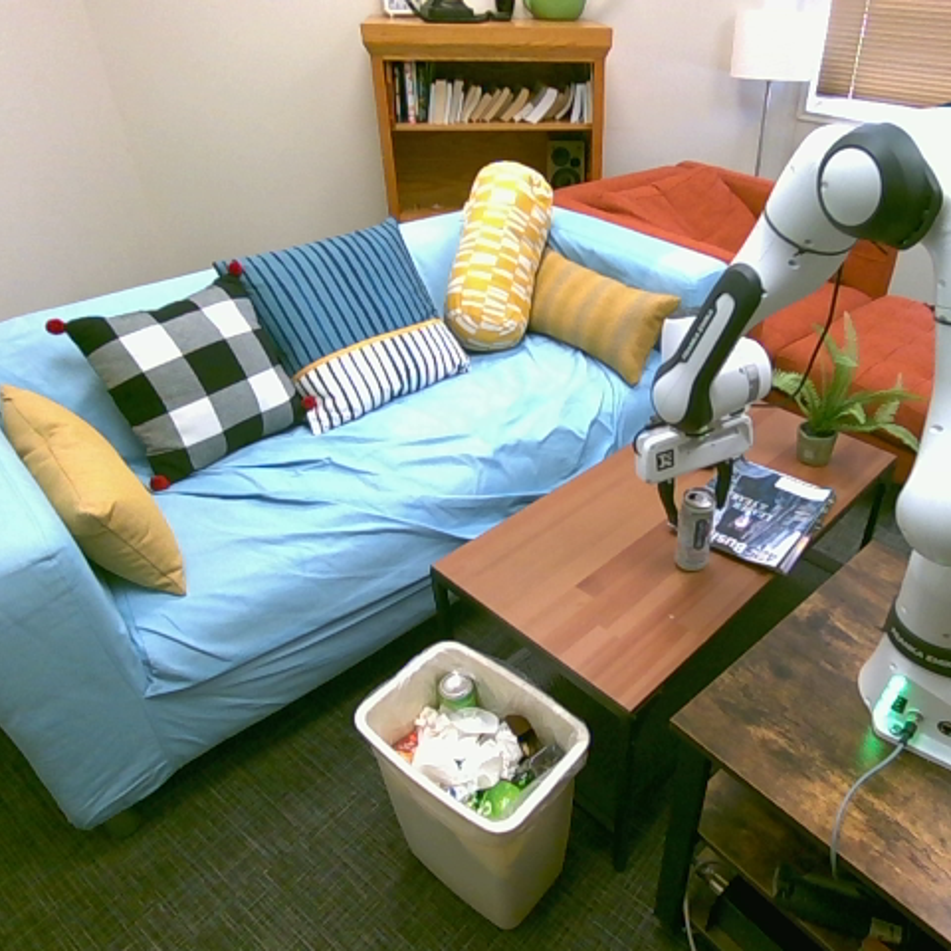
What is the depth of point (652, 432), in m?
1.188
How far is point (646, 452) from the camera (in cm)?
118.2
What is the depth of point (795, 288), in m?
0.901
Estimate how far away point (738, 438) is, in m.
1.245
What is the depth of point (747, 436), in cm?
125.0
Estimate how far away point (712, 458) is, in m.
1.239
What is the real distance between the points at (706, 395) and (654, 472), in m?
0.220
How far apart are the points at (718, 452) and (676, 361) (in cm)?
26.9
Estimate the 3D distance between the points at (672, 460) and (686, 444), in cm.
3.3
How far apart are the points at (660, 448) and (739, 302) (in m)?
0.326
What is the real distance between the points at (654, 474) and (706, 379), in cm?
25.1
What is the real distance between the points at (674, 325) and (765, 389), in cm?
15.6
